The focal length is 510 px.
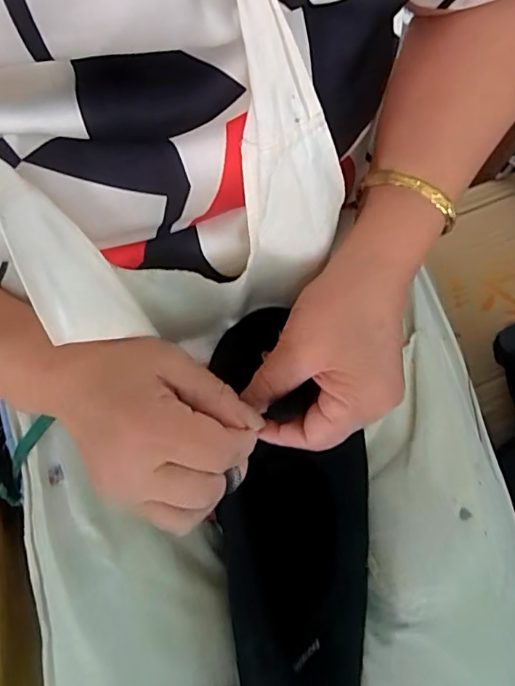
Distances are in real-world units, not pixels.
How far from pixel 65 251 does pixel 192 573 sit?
0.240m

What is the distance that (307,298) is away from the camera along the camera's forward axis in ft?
0.922

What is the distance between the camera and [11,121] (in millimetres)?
166

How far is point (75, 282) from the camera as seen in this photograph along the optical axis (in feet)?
0.746

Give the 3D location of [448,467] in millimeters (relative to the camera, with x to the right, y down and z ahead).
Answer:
(125, 80, 349)

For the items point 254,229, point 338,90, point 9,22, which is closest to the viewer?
point 9,22

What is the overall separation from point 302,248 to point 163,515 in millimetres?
154

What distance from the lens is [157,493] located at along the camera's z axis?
0.850 ft

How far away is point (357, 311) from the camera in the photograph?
26.8cm

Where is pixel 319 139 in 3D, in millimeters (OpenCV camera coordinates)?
(25, -84, 201)

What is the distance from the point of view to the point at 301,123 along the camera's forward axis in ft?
0.622

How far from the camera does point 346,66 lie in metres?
0.181

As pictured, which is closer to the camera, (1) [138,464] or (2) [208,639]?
(1) [138,464]

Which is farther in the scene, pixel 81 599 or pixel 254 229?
pixel 81 599

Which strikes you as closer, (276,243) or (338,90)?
(338,90)

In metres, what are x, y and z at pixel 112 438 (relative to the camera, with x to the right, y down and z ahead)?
(-0.070, 0.045, 0.255)

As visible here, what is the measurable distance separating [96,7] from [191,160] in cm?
7.5

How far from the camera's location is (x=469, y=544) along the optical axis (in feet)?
1.094

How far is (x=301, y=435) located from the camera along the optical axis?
0.289 meters

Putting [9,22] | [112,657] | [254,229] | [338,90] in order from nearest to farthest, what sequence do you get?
[9,22] → [338,90] → [254,229] → [112,657]

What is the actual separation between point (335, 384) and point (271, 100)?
147mm

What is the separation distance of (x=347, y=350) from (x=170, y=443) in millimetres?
100

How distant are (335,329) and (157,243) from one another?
0.106 meters
